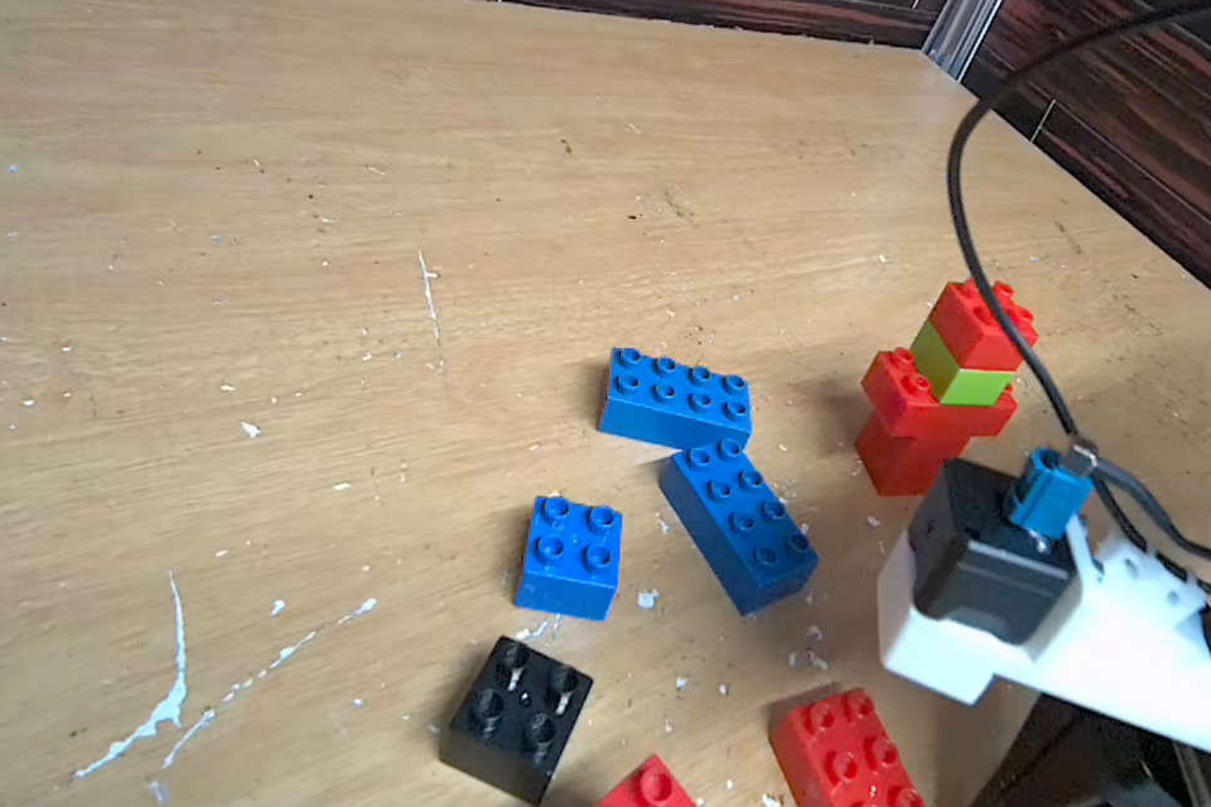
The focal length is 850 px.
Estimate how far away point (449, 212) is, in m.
0.421
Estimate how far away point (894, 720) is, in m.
0.311
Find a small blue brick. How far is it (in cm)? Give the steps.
Position in the image: (745, 532)
Edges: (692, 448), (785, 595)
Size in the image = sqrt((785 - 692)^2 + (595 - 448)^2) = 174 px
Actual size: about 6.3 cm
Depth = focal length * actual size / size in the image = 850 * 6.3 / 174 = 30.8 cm
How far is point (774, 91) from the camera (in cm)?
69.5
